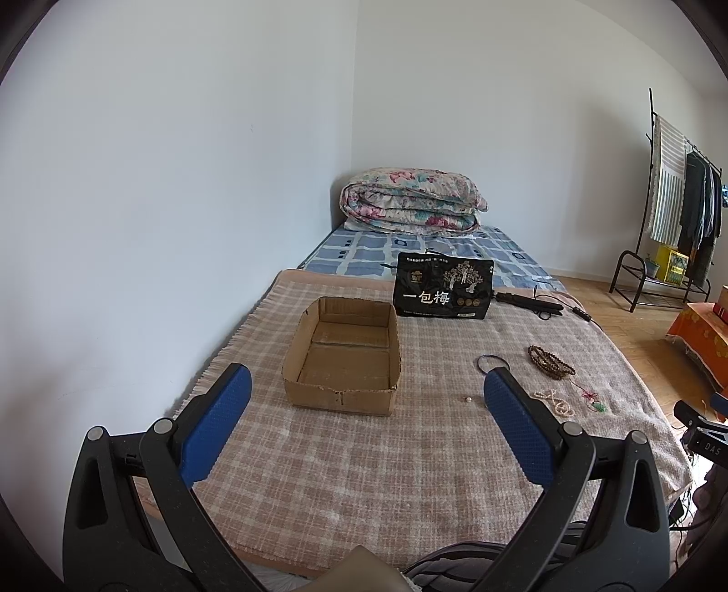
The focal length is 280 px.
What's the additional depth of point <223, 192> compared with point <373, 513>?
228 mm.
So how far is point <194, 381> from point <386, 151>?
1674 mm.
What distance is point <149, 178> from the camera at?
284 mm.
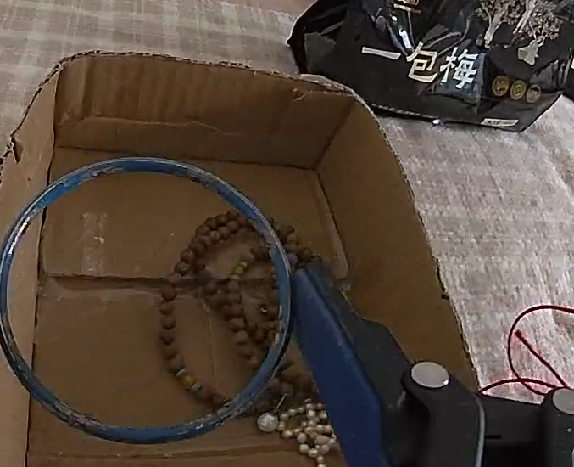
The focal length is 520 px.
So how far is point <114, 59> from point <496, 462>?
224 mm.
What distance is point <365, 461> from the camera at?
80 mm.
